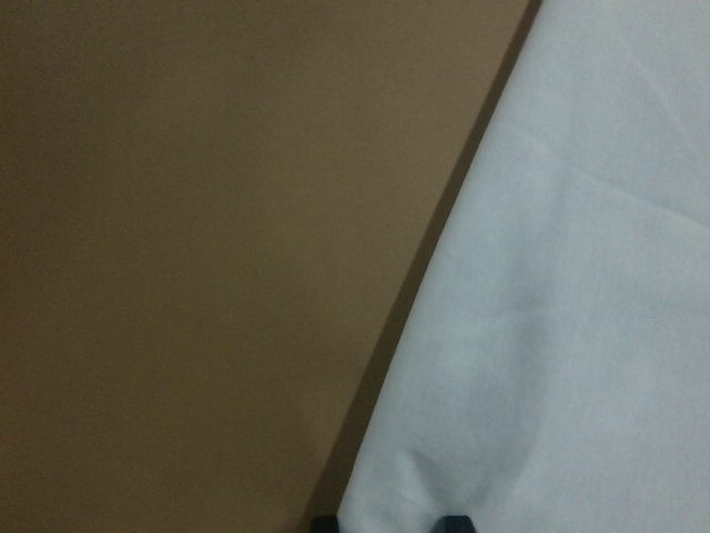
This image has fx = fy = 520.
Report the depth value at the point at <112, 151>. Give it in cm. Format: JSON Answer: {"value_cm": 16.4}
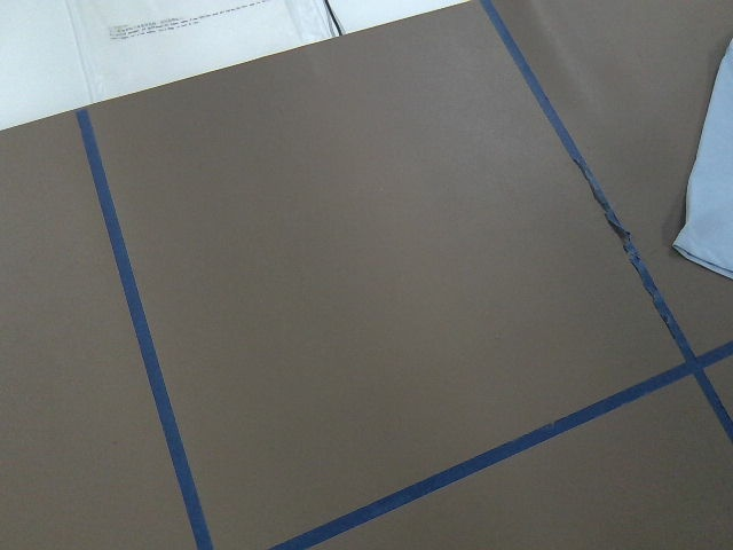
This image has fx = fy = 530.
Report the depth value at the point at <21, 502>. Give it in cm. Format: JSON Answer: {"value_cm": 36.8}
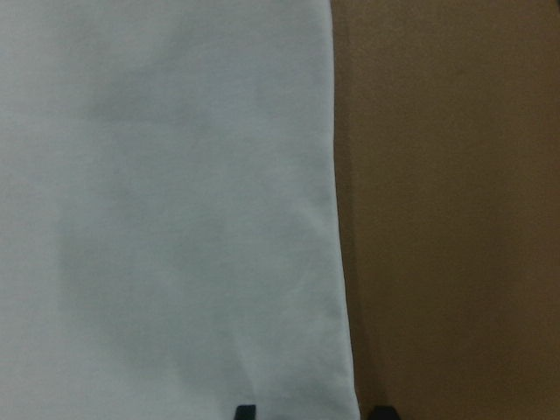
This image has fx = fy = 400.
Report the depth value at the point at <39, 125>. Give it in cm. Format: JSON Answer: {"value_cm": 16.0}
